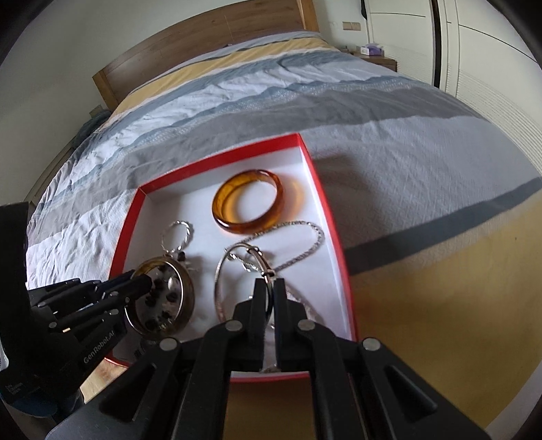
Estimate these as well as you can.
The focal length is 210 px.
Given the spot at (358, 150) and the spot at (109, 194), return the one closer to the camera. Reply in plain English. Looks like the spot at (358, 150).
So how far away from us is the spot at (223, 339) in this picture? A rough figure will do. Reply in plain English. Close to 67 millimeters.
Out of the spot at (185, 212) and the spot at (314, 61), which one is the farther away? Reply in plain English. The spot at (314, 61) lies farther out.
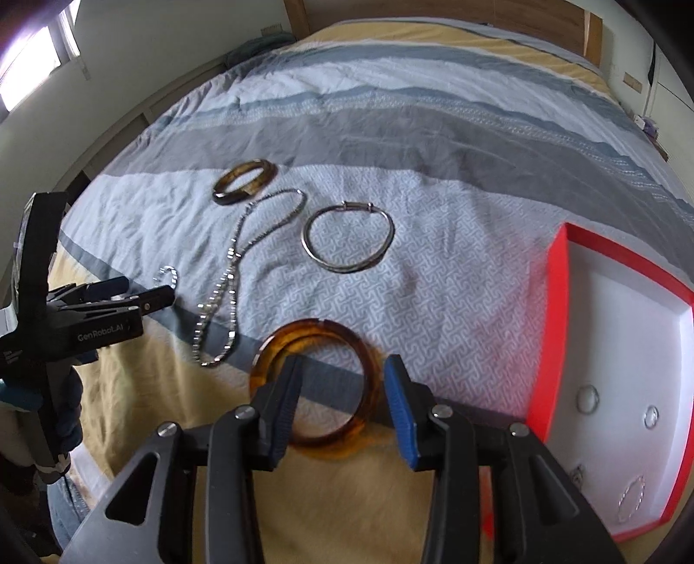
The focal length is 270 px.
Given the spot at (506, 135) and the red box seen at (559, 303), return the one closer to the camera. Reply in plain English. Looks like the red box seen at (559, 303).
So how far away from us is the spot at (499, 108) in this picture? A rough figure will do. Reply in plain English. Close to 291 millimeters.
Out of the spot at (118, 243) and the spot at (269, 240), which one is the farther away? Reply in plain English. The spot at (118, 243) lies farther out.
